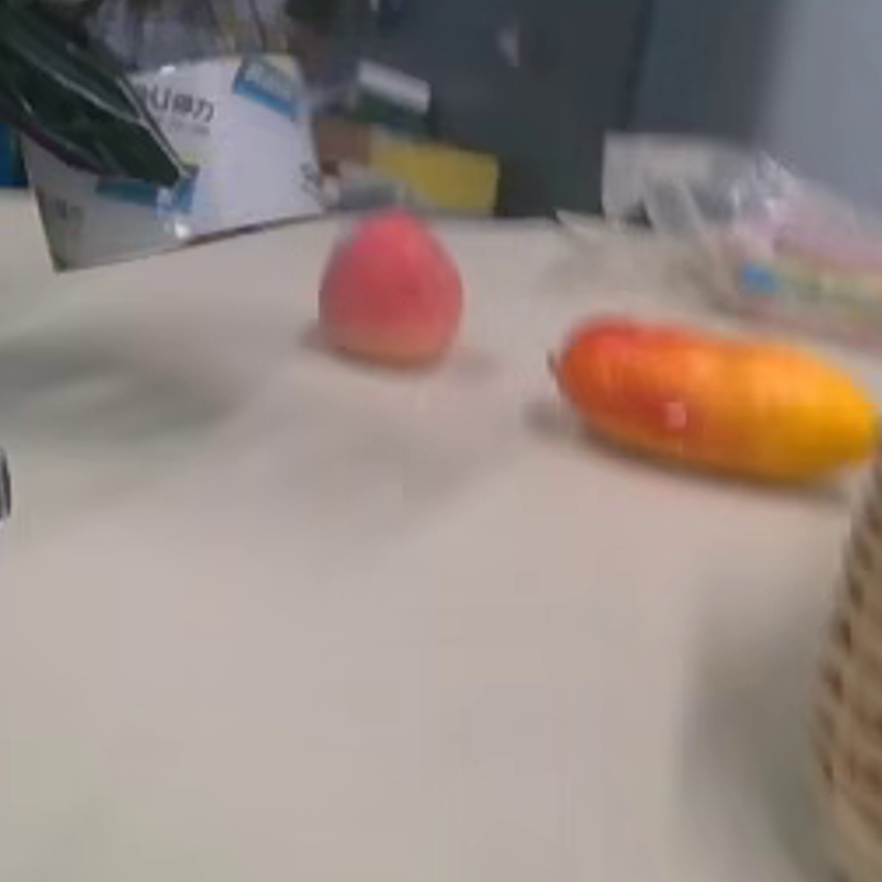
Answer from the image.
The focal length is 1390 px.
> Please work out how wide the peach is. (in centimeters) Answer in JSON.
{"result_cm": 5.1}
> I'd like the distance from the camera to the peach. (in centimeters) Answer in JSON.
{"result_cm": 50.8}
